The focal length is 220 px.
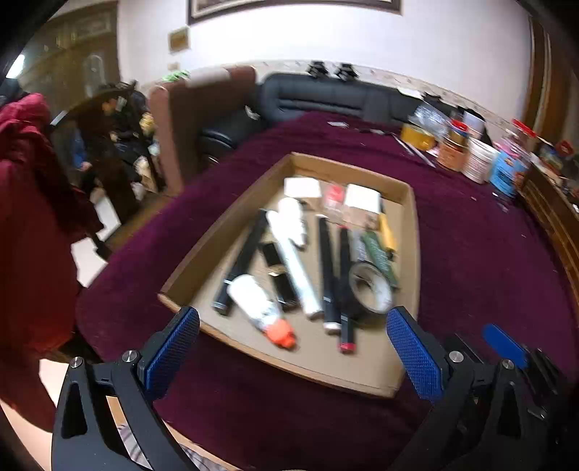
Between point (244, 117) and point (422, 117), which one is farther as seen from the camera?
point (244, 117)

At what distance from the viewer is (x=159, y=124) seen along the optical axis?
974 millimetres

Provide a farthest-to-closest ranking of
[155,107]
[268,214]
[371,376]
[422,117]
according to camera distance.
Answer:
[422,117] → [155,107] → [268,214] → [371,376]

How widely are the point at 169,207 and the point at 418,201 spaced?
15.66 inches

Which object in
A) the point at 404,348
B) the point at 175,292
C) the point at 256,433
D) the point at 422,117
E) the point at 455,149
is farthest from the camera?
the point at 422,117

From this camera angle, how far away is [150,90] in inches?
32.45

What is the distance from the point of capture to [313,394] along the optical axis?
140 millimetres

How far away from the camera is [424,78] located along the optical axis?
1.048 m

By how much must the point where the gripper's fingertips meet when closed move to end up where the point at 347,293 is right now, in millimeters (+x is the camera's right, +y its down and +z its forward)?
(49, 7, 53)

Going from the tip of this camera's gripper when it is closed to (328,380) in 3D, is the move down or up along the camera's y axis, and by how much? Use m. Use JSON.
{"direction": "down", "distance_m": 0.047}

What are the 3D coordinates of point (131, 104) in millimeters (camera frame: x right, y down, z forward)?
(-583, -513, 529)

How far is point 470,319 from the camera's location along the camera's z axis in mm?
181

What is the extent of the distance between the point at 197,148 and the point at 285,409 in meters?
1.449

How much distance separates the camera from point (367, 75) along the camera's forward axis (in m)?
1.220

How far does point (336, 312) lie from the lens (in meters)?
0.182

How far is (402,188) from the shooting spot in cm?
30.1

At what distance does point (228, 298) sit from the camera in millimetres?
190

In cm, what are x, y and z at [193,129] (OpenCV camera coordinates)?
(-59.6, -70.8, 114.0)

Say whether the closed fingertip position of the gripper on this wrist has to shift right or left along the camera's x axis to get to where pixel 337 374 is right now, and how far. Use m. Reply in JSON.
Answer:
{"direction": "right", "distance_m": 0.037}

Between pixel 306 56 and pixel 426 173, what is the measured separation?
1549 millimetres

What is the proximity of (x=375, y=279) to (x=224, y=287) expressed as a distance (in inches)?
5.63

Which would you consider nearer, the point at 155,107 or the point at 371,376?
the point at 371,376

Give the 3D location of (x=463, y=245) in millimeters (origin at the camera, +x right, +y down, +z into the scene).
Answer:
(262, 0, 262)

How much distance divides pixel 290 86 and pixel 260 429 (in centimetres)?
171.6

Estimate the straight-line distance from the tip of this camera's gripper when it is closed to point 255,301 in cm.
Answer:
4.9

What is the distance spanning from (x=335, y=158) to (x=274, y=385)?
40.2 cm
